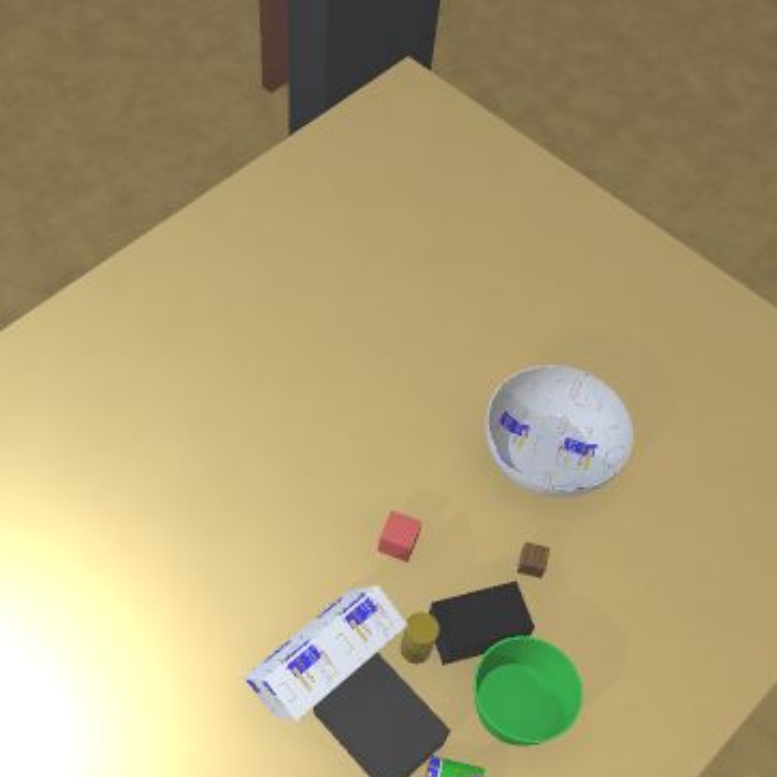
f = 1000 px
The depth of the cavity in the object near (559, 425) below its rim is 5.1 cm.
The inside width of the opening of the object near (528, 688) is 9.5 cm.
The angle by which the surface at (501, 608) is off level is 0°.
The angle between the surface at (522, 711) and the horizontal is 0°.
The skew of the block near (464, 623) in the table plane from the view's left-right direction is 17°.
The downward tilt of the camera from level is 56°.
